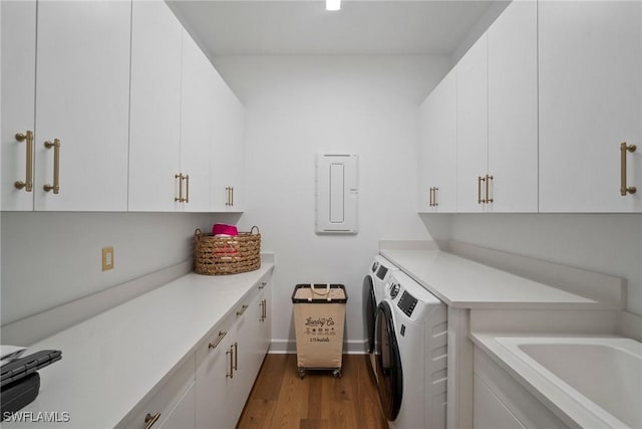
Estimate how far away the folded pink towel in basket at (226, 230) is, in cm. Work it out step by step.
Endpoints: (211, 229), (238, 230)
Physical size ≈ 20.9 cm
Apparent size = √((238 − 211)² + (230 − 229)²) = 27 px
Focal length ≈ 290 px
Depth = focal length × physical size / apparent size = 290 × 20.9 / 27 = 224.5 cm
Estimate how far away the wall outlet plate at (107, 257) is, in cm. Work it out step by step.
Endpoints: (107, 246), (108, 270)
Physical size ≈ 11.5 cm
Apparent size = √((108 − 107)² + (270 − 246)²) = 24 px
Depth = focal length × physical size / apparent size = 290 × 11.5 / 24 = 139.0 cm
